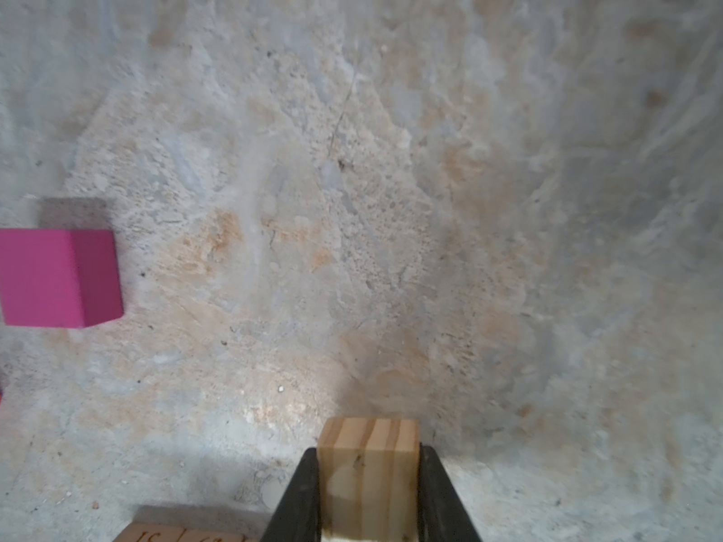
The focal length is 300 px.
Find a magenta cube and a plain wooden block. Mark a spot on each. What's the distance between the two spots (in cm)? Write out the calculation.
Magenta cube: at (57, 268), depth ≈ 9.4 cm
Plain wooden block: at (367, 448), depth ≈ 8.5 cm
Gap across the image ≈ 10.8 cm
Depth gap = 9.4 − 8.5 = 0.9 cm
Straight-line distance = √(gap across the image² + depth gap²) = √(10.8² + 0.9²) = 10.8 cm
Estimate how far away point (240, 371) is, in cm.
11.2
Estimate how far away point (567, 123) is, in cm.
8.8
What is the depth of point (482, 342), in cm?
10.2
